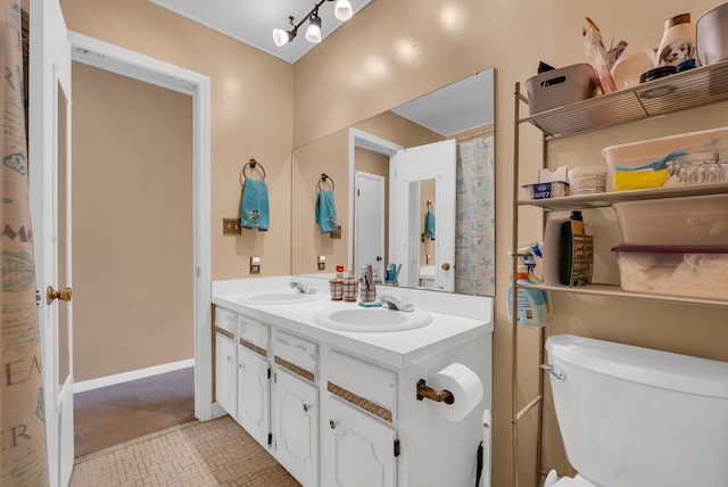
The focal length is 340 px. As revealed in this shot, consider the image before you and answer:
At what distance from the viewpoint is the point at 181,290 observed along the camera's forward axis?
3143mm

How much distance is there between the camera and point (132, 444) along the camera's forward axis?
1.98m

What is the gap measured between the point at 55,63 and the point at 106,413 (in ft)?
7.13

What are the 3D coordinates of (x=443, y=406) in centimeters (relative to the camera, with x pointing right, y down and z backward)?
(24, 50, -105)

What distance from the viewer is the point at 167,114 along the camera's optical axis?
120 inches

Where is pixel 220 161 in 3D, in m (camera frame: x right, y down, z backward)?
(-0.96, -0.55, -2.27)

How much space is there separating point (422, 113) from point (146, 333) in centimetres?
288

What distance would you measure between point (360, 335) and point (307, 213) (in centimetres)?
145

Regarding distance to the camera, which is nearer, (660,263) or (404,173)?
(660,263)

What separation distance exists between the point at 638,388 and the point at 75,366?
343 centimetres

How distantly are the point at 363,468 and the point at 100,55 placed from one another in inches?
95.0

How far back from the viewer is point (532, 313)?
1180mm

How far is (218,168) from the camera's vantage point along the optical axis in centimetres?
227

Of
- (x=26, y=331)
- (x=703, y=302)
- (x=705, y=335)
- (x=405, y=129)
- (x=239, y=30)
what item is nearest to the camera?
(x=26, y=331)

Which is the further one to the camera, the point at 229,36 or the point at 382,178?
the point at 229,36

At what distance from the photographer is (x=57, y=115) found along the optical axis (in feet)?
4.57

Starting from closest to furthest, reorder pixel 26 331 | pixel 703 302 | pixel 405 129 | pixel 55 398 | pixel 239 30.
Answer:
1. pixel 26 331
2. pixel 703 302
3. pixel 55 398
4. pixel 405 129
5. pixel 239 30

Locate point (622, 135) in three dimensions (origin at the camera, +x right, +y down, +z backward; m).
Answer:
(0.87, -0.36, -1.14)

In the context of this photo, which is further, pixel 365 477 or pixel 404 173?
pixel 404 173

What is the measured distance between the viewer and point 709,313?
986 millimetres

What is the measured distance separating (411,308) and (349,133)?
1.19 m

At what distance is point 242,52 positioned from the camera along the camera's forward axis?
7.84 feet

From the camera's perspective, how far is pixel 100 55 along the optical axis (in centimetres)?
187
